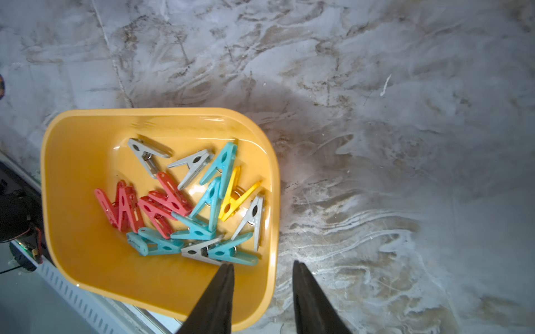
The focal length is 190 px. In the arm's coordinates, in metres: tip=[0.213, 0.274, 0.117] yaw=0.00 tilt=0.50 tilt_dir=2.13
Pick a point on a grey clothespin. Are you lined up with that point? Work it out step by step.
Grey clothespin: pixel (197, 160)
Going straight down, the gripper lands at: (280, 241)
Error right in the image ≈ -0.104 m
Error up in the image ≈ 0.051 m
Image right, in the arm's axes = (cos(yaw), sin(yaw)) = (cos(0.00), sin(0.00)) = (1.000, 0.000)
Image up, in the arm's axes = (-sin(yaw), cos(yaw)) = (0.000, 1.000)
Move = error right × image right + error up × image up = -0.104 × (1.000, 0.000) + 0.051 × (0.000, 1.000) = (-0.104, 0.051) m
Target = tip + move = (0.213, 0.274) + (-0.104, 0.051) = (0.109, 0.325) m
Length of the move = √((-0.104)² + 0.051²) = 0.116 m
Lined up (within 0.02 m)? 0.116 ≥ 0.02, so no
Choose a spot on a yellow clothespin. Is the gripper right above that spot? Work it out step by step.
Yellow clothespin: pixel (231, 203)
Going straight down, the gripper lands at: (280, 241)
Error right in the image ≈ -0.062 m
Error up in the image ≈ 0.010 m
Image right, in the arm's axes = (cos(yaw), sin(yaw)) = (cos(0.00), sin(0.00)) = (1.000, 0.000)
Image up, in the arm's axes = (-sin(yaw), cos(yaw)) = (0.000, 1.000)
Move = error right × image right + error up × image up = -0.062 × (1.000, 0.000) + 0.010 × (0.000, 1.000) = (-0.062, 0.010) m
Target = tip + move = (0.213, 0.274) + (-0.062, 0.010) = (0.151, 0.284) m
Length of the move = √((-0.062)² + 0.010²) = 0.063 m
Lined up (within 0.02 m)? 0.063 ≥ 0.02, so no
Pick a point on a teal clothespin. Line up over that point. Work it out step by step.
Teal clothespin: pixel (223, 252)
Going straight down, the gripper lands at: (280, 241)
Error right in the image ≈ -0.073 m
Error up in the image ≈ -0.042 m
Image right, in the arm's axes = (cos(yaw), sin(yaw)) = (cos(0.00), sin(0.00)) = (1.000, 0.000)
Image up, in the arm's axes = (-sin(yaw), cos(yaw)) = (0.000, 1.000)
Move = error right × image right + error up × image up = -0.073 × (1.000, 0.000) + (-0.042) × (0.000, 1.000) = (-0.073, -0.042) m
Target = tip + move = (0.213, 0.274) + (-0.073, -0.042) = (0.140, 0.232) m
Length of the move = √((-0.073)² + (-0.042)²) = 0.084 m
Lined up to begin with (within 0.02 m)? 0.084 ≥ 0.02, so no
